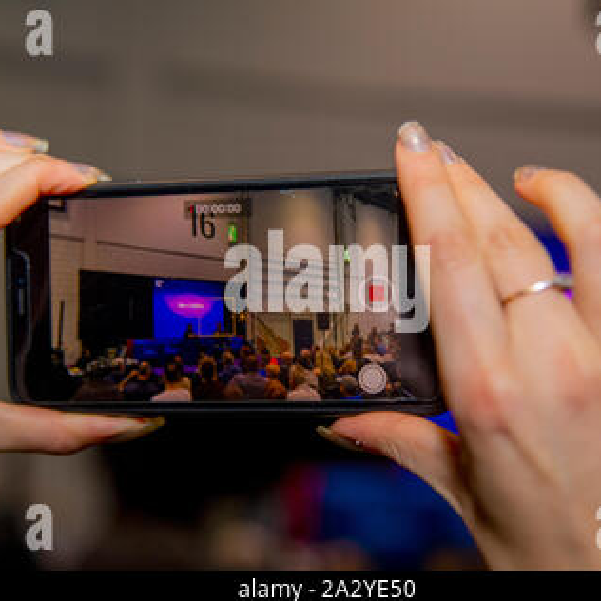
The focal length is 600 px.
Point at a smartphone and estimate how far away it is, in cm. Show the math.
Pixel: (219, 297)
Edges: (10, 297), (425, 301)
Apparent size = sqrt((425 - 10)^2 + (301 - 297)^2) = 415 px
Actual size: about 14.3 cm
Distance = focal length * actual size / apparent size = 600 * 14.3 / 415 = 20.7 cm
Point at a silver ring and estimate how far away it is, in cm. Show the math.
Pixel: (544, 286)
Edges: (503, 299), (573, 278)
Apparent size = sqrt((573 - 503)^2 + (299 - 278)^2) = 73 px
Actual size: about 1.9 cm
Distance = focal length * actual size / apparent size = 600 * 1.9 / 73 = 15.6 cm
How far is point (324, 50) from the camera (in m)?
0.289
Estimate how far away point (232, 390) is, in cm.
20.7
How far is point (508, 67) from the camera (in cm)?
28.4
